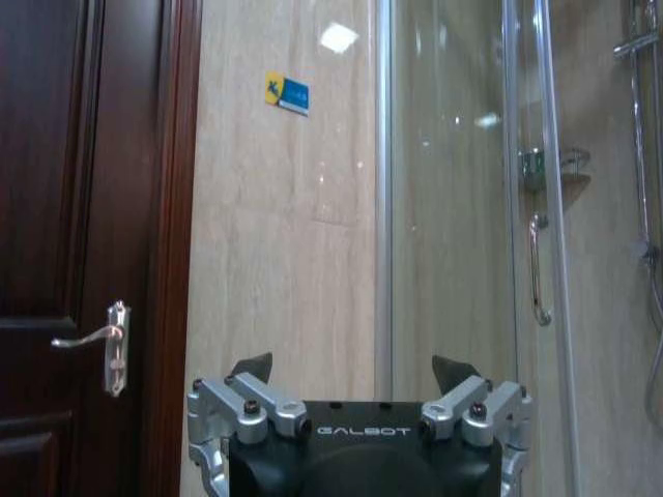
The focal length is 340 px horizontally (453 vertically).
**Range to the surface at (591, 114) (m)? Round it. Answer in a sentence.**
That's 1.26 m.

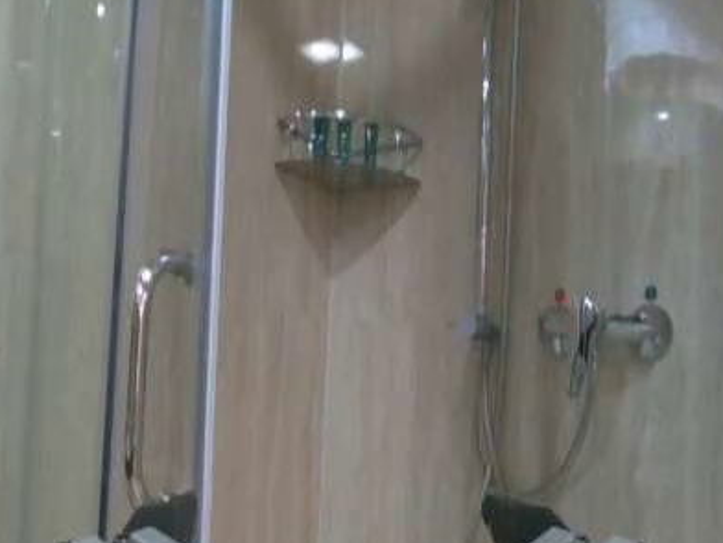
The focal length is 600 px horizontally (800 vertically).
**Range to the surface at (102, 324) (m)? Round it. Answer in a sentence.**
That's 0.45 m.

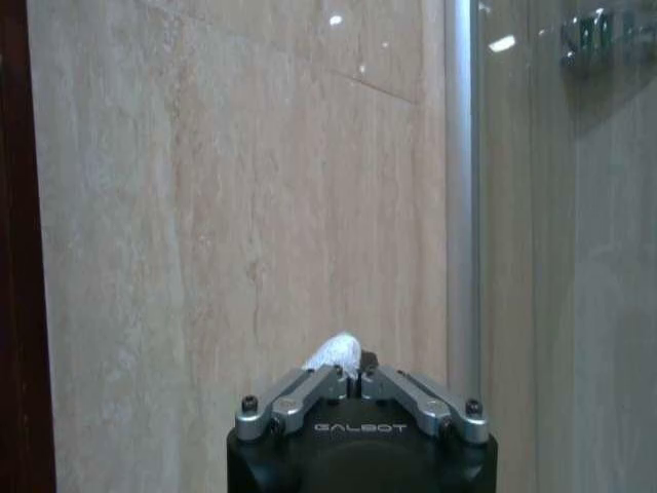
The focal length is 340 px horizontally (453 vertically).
**Range to the surface at (302, 141) (m)? Round it. Answer in a sentence.**
That's 0.34 m.

